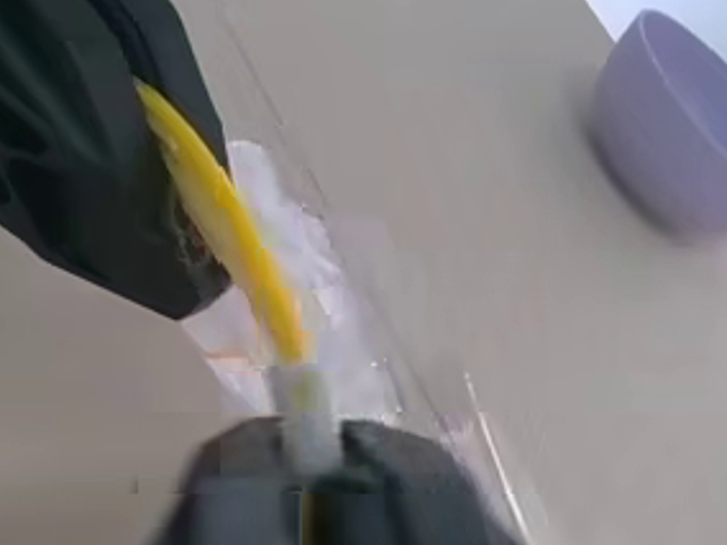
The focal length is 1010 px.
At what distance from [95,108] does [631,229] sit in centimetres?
46.0

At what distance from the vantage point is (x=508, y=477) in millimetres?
324

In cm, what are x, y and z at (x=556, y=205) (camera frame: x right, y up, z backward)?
(8.7, 2.9, -48.6)

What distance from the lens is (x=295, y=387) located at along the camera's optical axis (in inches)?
3.69

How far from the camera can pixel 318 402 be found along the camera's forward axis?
0.092m

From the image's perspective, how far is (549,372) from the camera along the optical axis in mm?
387

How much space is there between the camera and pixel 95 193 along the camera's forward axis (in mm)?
105

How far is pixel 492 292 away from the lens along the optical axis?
39.3 cm

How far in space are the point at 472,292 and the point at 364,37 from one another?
0.133 m

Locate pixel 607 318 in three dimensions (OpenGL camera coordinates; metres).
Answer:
(0.103, -0.021, -0.454)

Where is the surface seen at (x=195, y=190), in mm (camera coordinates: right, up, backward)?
(-18, 9, -107)

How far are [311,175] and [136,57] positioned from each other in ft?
0.787

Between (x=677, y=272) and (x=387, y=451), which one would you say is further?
(x=677, y=272)

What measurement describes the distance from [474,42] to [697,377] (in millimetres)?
199

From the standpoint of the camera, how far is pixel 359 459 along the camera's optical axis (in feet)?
0.274

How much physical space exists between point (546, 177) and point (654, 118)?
81 mm

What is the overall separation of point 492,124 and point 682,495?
188 millimetres

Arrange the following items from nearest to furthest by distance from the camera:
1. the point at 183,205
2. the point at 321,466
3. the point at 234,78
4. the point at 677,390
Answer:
the point at 321,466 → the point at 183,205 → the point at 234,78 → the point at 677,390

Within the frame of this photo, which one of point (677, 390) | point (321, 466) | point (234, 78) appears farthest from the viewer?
point (677, 390)

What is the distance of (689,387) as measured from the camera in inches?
18.52

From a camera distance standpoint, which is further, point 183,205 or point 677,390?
point 677,390

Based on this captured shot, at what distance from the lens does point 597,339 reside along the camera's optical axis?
435mm

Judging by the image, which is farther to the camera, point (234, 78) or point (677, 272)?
point (677, 272)
